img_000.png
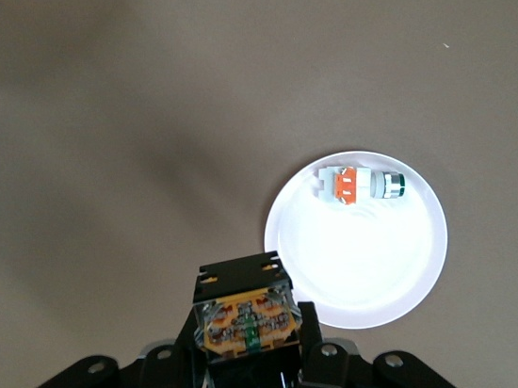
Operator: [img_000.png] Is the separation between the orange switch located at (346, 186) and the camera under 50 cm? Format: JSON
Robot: {"result": true}
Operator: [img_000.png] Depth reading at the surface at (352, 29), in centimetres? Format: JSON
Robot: {"result_cm": 35.6}
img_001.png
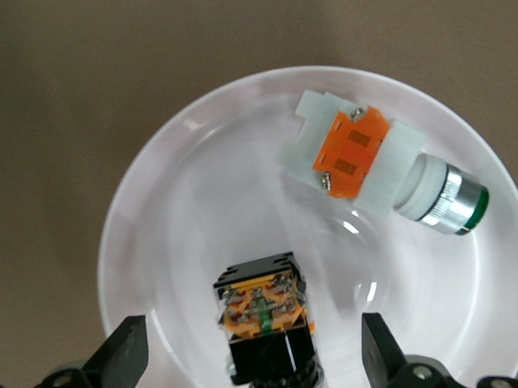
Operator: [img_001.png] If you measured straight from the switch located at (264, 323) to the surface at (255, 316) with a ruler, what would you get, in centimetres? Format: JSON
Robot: {"result_cm": 0.5}
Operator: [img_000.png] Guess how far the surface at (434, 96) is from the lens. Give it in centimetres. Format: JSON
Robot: {"result_cm": 35.8}
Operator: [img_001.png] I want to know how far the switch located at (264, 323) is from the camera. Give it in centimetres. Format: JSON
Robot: {"result_cm": 14.7}
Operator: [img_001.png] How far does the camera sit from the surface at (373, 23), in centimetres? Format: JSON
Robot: {"result_cm": 15.7}
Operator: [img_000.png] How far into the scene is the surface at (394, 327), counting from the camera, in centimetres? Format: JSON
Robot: {"result_cm": 39.1}
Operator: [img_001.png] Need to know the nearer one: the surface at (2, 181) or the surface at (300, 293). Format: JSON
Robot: {"result": "surface at (300, 293)"}
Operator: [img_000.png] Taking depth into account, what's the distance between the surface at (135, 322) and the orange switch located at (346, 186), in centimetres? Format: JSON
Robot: {"result_cm": 27.4}
